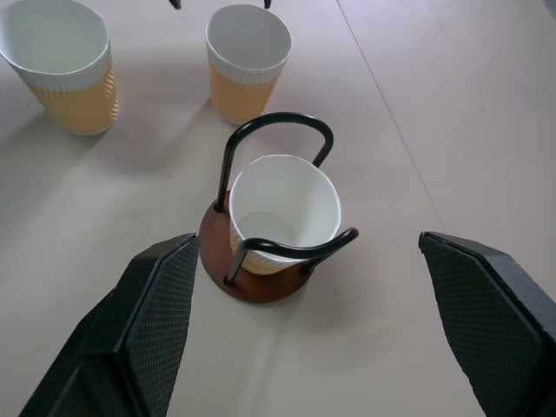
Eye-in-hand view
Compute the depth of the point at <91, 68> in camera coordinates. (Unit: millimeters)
About 239 mm.
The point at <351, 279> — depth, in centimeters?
About 31.3 cm.
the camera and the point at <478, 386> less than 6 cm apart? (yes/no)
No.
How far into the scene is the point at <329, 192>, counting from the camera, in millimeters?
About 232 mm.
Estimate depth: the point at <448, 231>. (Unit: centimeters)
About 36.3 cm.
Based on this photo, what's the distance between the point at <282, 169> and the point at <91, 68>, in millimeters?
About 153 mm.
